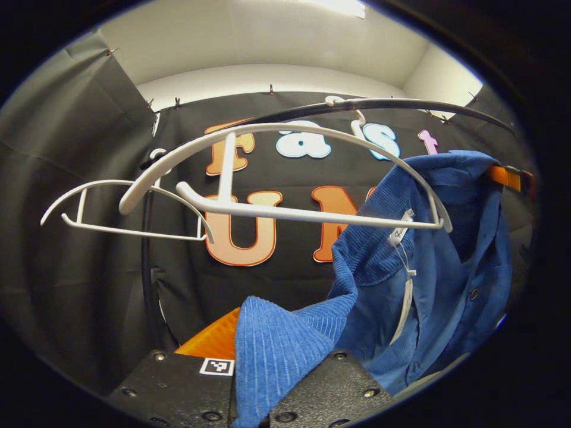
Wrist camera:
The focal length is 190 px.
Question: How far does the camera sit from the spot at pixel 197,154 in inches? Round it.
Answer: 27 in.

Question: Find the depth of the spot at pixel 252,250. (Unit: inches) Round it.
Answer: 26 in.

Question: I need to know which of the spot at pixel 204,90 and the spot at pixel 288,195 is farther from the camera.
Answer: The spot at pixel 204,90.

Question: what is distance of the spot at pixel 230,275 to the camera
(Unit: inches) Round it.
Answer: 26 in.

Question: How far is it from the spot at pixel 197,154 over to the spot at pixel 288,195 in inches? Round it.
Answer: 17 in.

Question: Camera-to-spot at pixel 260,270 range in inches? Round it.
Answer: 27 in.

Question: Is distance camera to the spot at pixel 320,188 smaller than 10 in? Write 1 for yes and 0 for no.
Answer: 0

